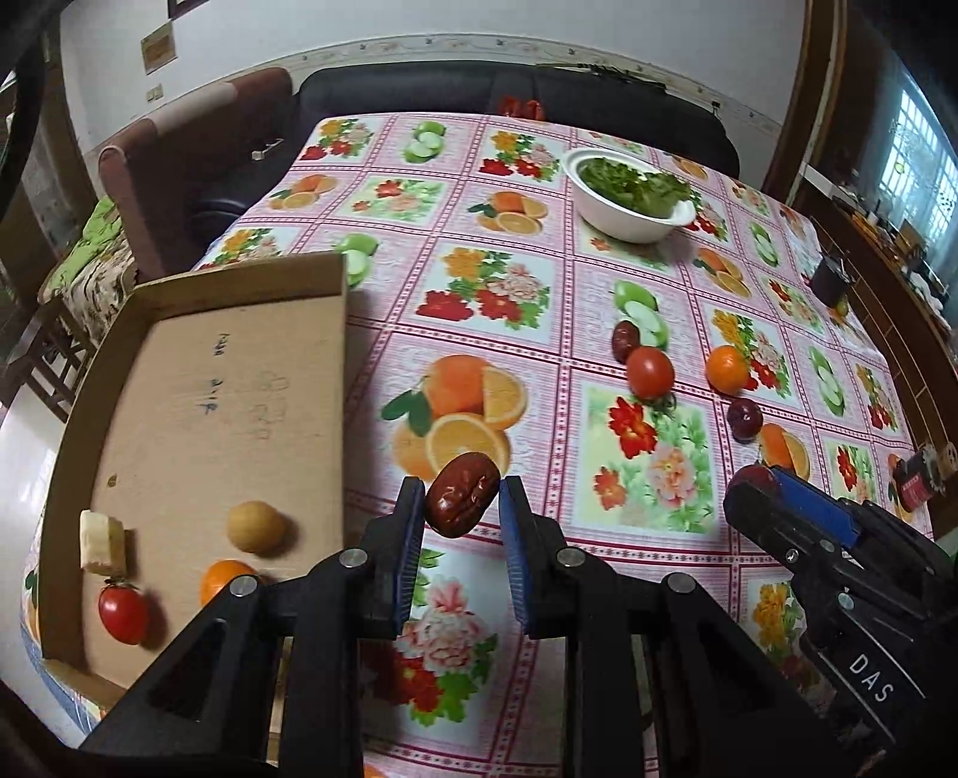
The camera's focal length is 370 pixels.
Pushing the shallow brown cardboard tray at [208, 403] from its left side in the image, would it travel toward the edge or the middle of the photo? the middle
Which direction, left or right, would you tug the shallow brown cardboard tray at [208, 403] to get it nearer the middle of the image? right
